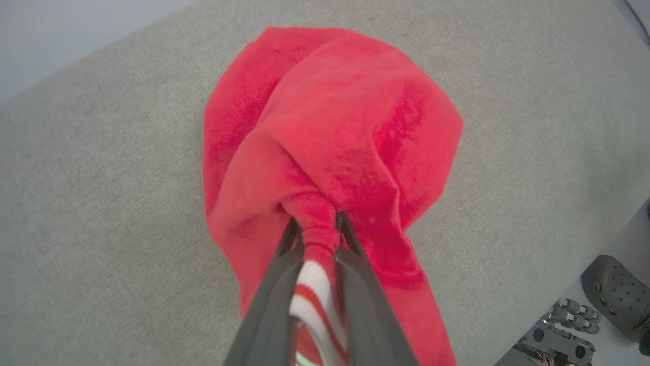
Query: Compute the norm of the vector from the surface at (x=62, y=226) to the surface at (x=475, y=35). (Unit: cm) Number only.
Result: 44.0
Query: Tell me the distance between the surface at (x=100, y=249) and the surface at (x=101, y=268). (Unit: cm) Number only.
Result: 1.5
Query: need distance the surface at (x=107, y=186) to the surface at (x=499, y=219)
(Unit: cm) Number only.
Result: 35.7
Query: Give me the depth of the surface at (x=499, y=219). (Unit: cm) Number only.
Result: 23.8
Query: Does the surface at (x=475, y=35) lie farther from the camera than the surface at (x=107, y=186)?
Result: Yes.
Query: Find which of the surface at (x=566, y=116) and the surface at (x=100, y=249) lies farther from the camera.
Result: surface at (x=566, y=116)
